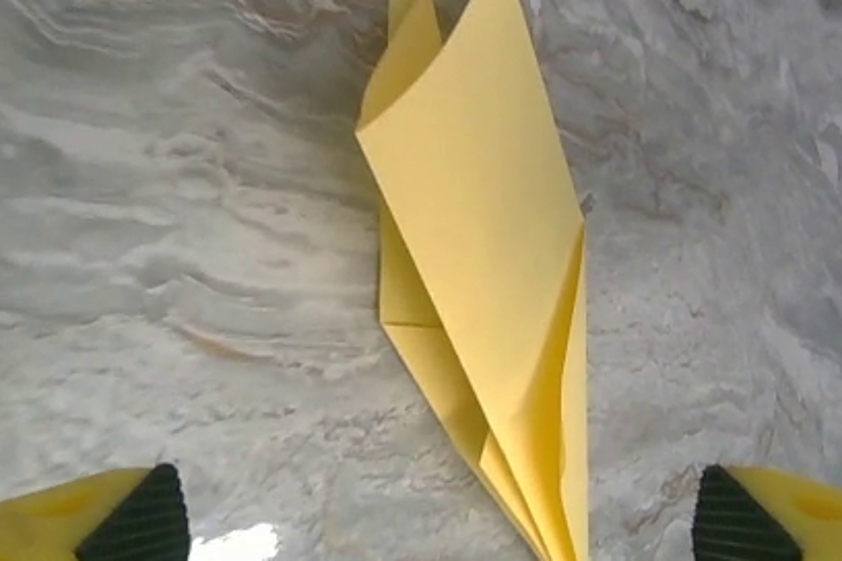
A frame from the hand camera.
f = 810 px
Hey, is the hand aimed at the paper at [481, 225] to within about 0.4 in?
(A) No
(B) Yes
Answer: A
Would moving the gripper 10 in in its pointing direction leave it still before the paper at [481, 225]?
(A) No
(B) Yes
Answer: A
